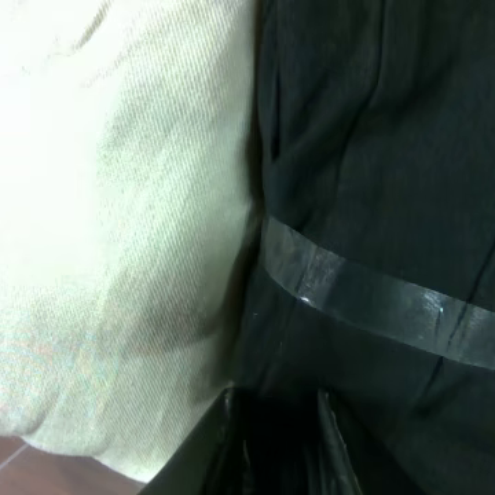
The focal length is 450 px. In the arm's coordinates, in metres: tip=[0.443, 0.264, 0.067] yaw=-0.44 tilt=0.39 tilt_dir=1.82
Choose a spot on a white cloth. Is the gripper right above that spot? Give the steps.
White cloth: at (54, 224)
Where the gripper would land: (300, 388)
Error right in the image ~ -0.061 m
Error up in the image ~ 0.038 m
Image right, in the arm's axes = (cos(yaw), sin(yaw)) = (cos(-0.44), sin(-0.44)) = (0.905, -0.426)
Image up, in the arm's axes = (-sin(yaw), cos(yaw)) = (0.426, 0.905)
Move = error right * image right + error up * image up = -0.061 * (0.905, -0.426) + 0.038 * (0.426, 0.905) = (-0.039, 0.060) m
New position = tip + move = (0.443, 0.264) + (-0.039, 0.060) = (0.404, 0.324) m
Distance to move = sqrt((-0.039)**2 + 0.060**2) = 0.072 m
Lined up (within 0.02 m)? 0.072 >= 0.02, so no
